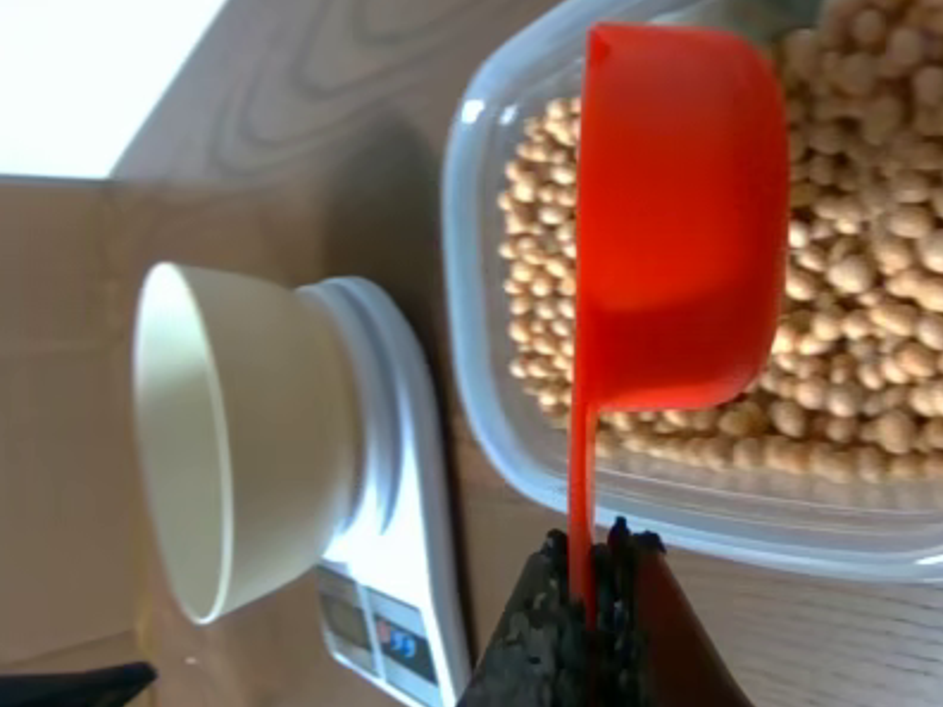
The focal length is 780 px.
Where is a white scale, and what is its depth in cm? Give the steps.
Location: (386, 586)
Endpoints: (349, 279), (402, 699)
Apparent size = sqrt((402 - 349)^2 + (699 - 279)^2) = 423 px
Actual size: about 21.7 cm
Distance from the camera = focal length * actual size / apparent size = 780 * 21.7 / 423 = 40.0 cm
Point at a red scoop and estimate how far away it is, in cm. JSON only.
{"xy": [684, 124], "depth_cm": 10.1}
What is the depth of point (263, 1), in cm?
51.9
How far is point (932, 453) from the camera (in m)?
0.136
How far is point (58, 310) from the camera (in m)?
0.988
